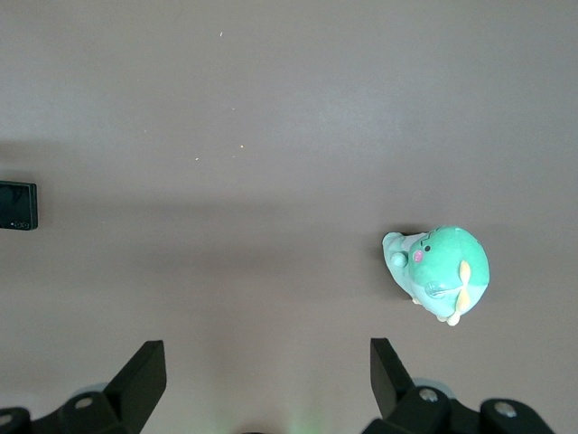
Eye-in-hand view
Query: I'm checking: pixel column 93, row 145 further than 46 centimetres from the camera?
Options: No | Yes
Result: Yes
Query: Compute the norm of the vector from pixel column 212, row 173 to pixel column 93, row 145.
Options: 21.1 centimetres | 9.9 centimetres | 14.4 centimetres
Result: 21.1 centimetres
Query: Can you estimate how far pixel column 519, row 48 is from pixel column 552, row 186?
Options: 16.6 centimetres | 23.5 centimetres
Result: 23.5 centimetres
